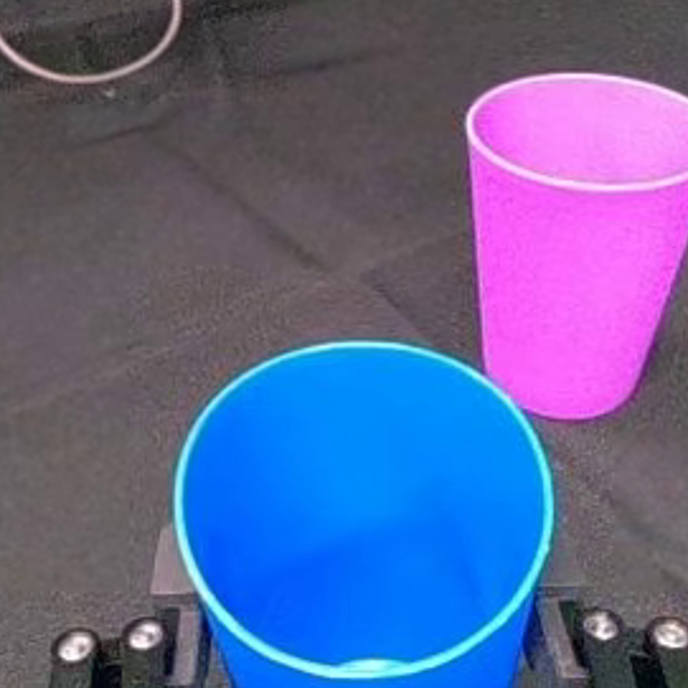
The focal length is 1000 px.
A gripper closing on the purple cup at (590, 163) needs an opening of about five centimetres.
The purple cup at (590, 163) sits twenty-nine centimetres from the camera.
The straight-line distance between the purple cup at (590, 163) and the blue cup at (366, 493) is fourteen centimetres.
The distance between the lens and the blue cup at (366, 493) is nineteen centimetres.
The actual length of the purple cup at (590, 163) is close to ten centimetres.
